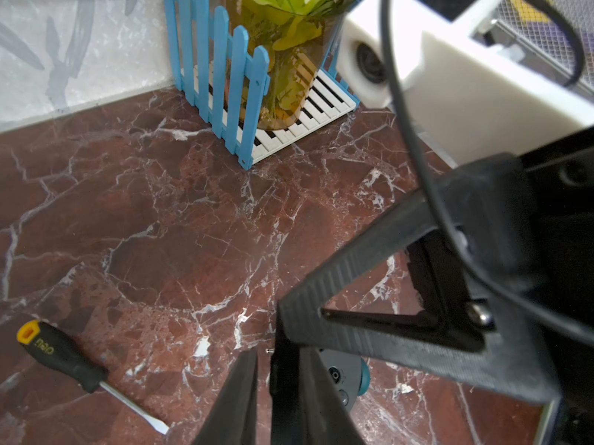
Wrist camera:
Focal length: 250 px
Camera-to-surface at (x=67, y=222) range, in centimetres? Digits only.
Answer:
27.8
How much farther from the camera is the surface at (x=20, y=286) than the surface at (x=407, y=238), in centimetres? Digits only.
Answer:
15.5
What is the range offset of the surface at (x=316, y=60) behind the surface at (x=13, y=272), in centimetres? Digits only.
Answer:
11.6
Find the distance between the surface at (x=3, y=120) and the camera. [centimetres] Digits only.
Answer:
31.8
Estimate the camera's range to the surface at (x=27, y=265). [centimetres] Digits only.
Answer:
24.8
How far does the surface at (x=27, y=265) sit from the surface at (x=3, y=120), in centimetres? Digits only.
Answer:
22.7
